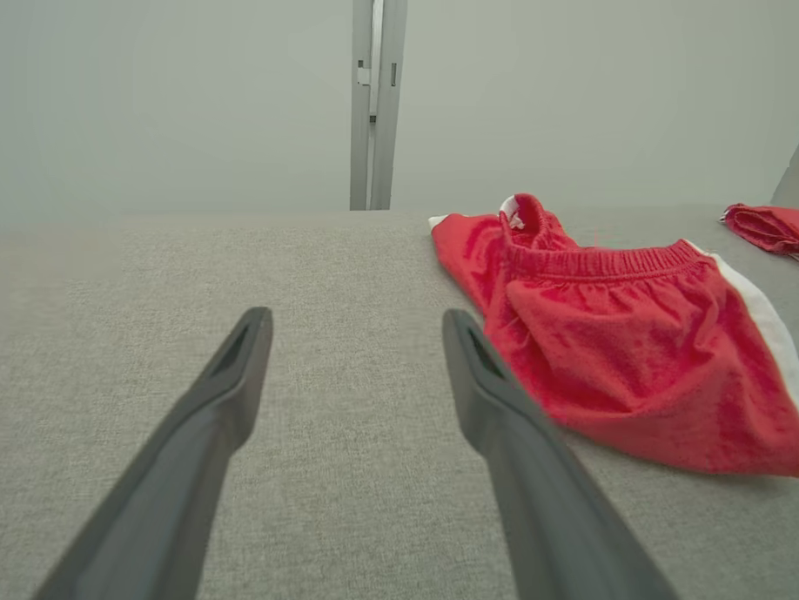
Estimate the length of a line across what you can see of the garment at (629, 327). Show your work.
Physical span ≈ 10.6 cm
Edge pixels: (597, 441), (653, 248)
Span in pixels = sqrt((653 - 597)^2 + (441 - 248)^2) = 201 px
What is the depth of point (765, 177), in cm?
92.1
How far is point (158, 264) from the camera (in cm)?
36.5
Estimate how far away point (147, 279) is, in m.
0.344
